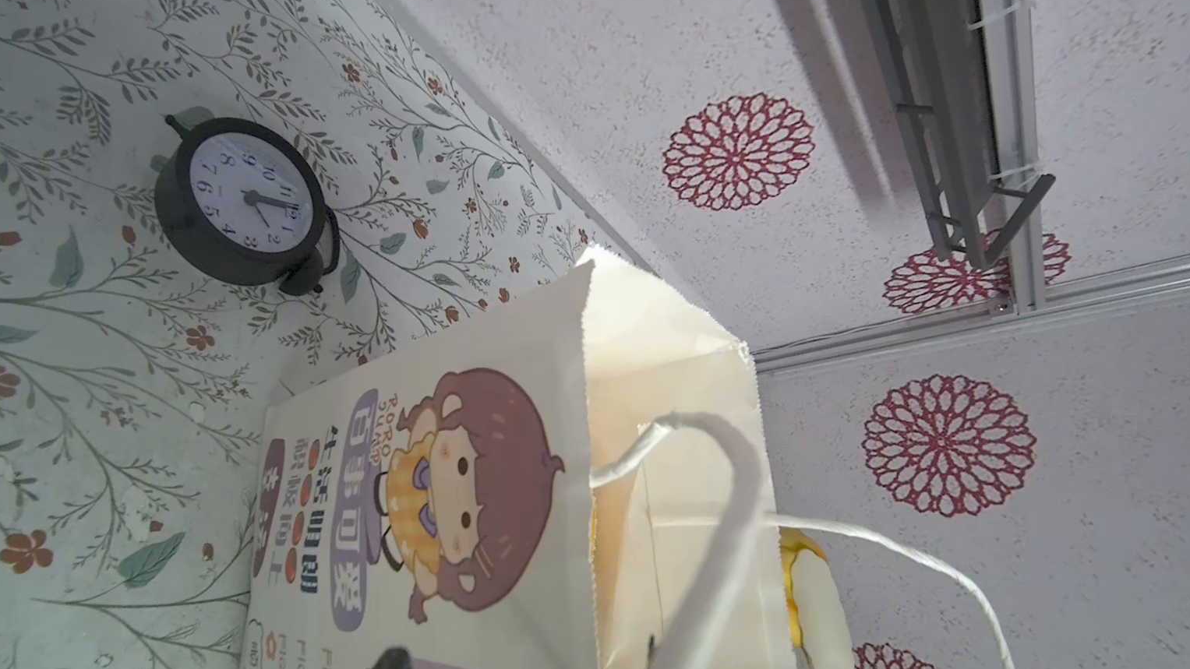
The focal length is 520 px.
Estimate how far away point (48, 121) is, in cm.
28.0
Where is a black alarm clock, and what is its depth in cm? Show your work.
Position in the image: (241, 210)
Opposite edges: (238, 283), (261, 125)
Size in the image = √((261 - 238)² + (283 - 125)²) = 160 px
Actual size ≈ 9.4 cm
Depth = focal length · actual size / size in the image = 520 · 9.4 / 160 = 30.6 cm
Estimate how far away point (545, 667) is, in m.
0.14
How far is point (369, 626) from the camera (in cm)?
19.8
